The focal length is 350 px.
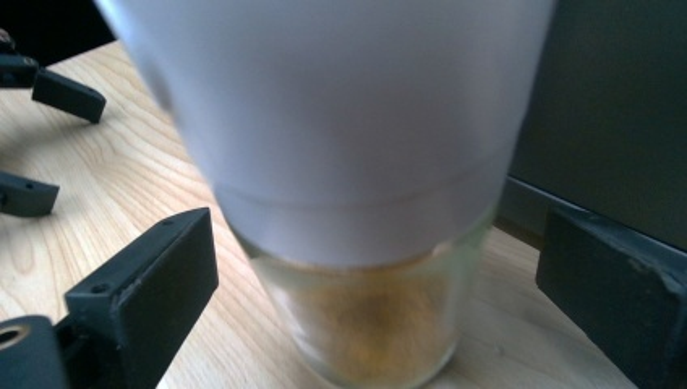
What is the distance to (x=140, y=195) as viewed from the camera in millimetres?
181

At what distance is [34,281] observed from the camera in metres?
0.15

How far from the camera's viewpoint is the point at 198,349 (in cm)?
12.3

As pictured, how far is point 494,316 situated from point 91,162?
22.3 centimetres

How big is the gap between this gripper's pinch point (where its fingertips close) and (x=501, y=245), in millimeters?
61

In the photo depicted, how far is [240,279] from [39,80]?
0.593 feet

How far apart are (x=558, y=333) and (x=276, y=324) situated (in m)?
0.10

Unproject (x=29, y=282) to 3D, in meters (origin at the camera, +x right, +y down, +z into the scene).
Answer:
(-0.133, 0.038, 0.149)

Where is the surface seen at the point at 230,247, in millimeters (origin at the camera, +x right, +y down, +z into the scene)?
(-48, 23, 150)

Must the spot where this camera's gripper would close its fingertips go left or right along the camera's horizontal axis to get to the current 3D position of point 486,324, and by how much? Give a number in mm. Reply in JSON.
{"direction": "right", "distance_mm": 40}

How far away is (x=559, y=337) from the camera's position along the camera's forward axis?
11.4 centimetres

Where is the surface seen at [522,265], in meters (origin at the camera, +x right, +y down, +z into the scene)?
(0.068, 0.027, 0.132)

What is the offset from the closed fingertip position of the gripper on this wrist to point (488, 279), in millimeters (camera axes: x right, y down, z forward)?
(45, 25, 17)

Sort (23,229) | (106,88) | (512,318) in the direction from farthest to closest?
1. (106,88)
2. (23,229)
3. (512,318)

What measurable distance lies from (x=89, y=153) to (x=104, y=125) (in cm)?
2.7

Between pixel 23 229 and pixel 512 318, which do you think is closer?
pixel 512 318

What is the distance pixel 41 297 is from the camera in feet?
0.47

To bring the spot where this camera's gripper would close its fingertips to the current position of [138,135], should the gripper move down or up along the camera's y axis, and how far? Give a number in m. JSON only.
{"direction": "up", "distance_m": 0.043}

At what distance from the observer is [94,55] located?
31.2 centimetres

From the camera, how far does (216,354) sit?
0.12 m

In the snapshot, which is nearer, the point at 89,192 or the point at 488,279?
the point at 488,279

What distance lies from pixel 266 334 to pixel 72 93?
0.20 m

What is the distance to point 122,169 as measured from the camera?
197 millimetres

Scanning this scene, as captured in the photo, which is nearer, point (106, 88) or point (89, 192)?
point (89, 192)

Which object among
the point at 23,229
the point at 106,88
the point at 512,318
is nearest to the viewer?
the point at 512,318

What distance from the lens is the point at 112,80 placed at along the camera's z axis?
0.893 ft

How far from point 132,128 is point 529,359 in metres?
0.24
